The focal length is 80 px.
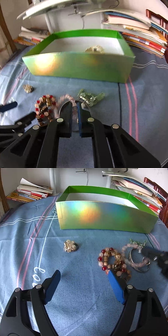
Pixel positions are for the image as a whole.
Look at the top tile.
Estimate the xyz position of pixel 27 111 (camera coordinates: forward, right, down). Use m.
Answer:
(0.146, -0.132, 0.067)

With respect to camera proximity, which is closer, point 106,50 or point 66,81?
point 66,81

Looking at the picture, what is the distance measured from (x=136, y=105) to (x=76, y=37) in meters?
0.315

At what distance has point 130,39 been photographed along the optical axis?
0.261 m

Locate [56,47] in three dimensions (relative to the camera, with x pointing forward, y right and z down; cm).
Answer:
(31.0, -11.5, -16.1)

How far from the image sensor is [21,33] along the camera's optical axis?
311mm

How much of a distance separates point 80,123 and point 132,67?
8.32 inches

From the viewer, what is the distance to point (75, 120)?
13.2 centimetres

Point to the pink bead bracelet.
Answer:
(68,99)

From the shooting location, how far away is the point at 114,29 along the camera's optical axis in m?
0.237

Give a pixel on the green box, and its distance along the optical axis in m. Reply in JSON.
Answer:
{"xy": [79, 67], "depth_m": 0.162}

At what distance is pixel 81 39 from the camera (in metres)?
0.293

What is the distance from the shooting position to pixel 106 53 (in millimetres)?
125

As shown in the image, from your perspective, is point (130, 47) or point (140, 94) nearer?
point (140, 94)

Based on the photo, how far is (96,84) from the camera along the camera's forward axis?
0.590 feet

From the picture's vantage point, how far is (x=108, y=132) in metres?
0.068

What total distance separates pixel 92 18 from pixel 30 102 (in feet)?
1.827

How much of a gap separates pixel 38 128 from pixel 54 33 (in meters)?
0.359

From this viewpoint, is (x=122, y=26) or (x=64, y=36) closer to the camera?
(x=122, y=26)
